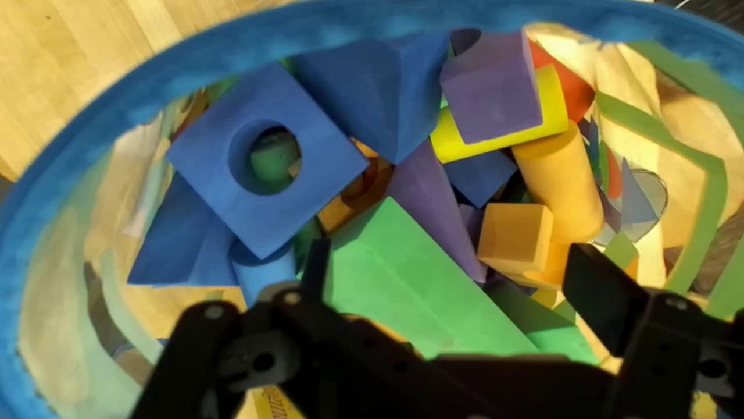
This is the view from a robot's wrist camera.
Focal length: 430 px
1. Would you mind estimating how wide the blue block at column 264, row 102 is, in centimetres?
7.5
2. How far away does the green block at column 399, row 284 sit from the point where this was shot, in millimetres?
218
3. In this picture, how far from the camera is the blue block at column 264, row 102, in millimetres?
222
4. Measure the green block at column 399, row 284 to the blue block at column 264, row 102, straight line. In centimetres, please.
11.7
